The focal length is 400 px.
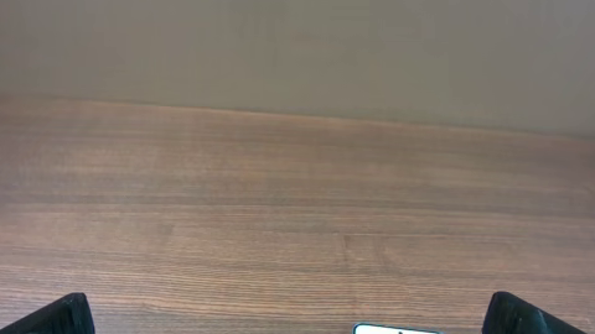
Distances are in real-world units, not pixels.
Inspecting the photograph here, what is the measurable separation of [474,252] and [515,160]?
0.246m

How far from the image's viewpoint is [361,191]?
0.461 metres

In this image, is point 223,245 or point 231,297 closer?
point 231,297

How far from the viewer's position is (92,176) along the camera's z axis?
43.3 cm

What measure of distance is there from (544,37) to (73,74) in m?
0.689

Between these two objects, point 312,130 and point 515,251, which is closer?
point 515,251

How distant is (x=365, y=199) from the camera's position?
44.6cm

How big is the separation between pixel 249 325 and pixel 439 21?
484 millimetres

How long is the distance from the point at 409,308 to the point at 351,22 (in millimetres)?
398

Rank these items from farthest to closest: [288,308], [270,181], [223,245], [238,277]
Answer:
1. [270,181]
2. [223,245]
3. [238,277]
4. [288,308]

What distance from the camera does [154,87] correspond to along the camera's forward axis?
1.960 ft

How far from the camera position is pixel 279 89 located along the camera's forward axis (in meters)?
0.610

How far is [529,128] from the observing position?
665mm

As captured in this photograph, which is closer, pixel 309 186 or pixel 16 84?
pixel 309 186

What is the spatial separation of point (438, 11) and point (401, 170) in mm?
234

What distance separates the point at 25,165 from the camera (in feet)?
1.438

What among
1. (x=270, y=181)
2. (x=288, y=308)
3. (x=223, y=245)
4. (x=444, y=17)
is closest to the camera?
(x=288, y=308)

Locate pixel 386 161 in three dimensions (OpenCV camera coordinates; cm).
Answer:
(11.5, -0.7, 52.8)

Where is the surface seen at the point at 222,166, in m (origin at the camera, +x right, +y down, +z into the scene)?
(-0.089, -0.001, 0.476)

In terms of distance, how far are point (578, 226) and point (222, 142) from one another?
42.7cm

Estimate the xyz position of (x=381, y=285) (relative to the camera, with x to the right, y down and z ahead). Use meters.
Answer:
(0.070, 0.100, 0.339)

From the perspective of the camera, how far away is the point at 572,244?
0.412 metres

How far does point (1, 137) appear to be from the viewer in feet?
1.582
